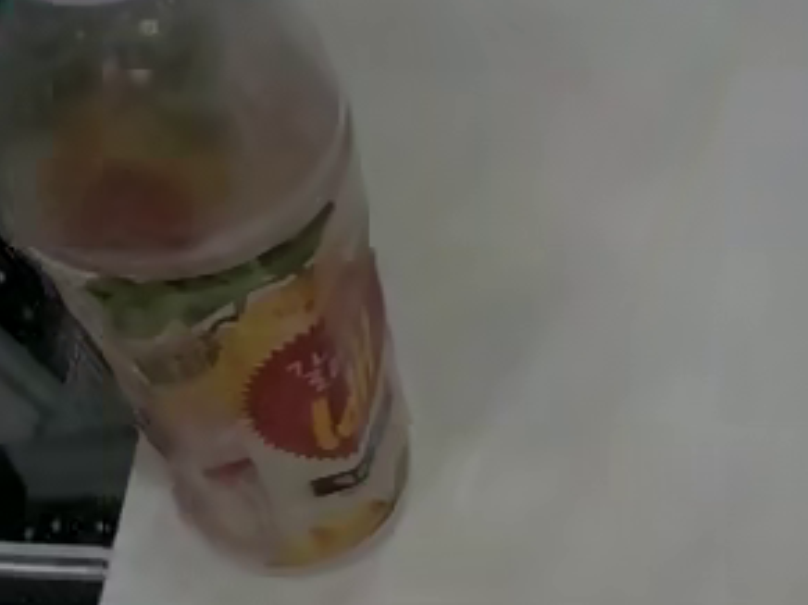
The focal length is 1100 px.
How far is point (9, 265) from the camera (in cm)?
51.8
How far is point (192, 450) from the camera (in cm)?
24.8
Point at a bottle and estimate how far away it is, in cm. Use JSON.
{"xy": [181, 156], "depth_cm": 17.6}
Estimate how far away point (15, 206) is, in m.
0.186
